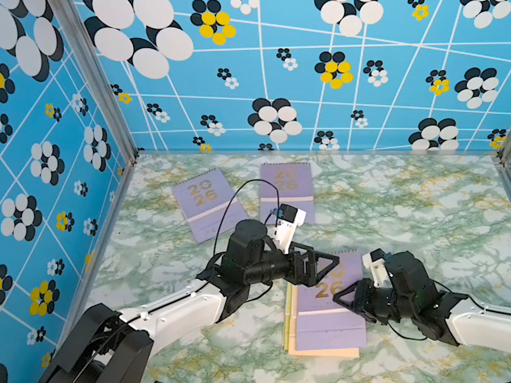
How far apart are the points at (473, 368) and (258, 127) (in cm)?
83.6
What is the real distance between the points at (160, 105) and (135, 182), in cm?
23.8
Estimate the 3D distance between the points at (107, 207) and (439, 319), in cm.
95.5
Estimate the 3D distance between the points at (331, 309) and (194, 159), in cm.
63.8
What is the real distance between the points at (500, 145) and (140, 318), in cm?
117.6
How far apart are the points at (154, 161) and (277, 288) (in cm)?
57.7
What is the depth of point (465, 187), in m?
1.141
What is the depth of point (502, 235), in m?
1.034
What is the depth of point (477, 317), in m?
0.590
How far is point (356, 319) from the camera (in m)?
0.798
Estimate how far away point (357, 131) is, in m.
1.221
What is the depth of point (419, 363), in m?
0.838
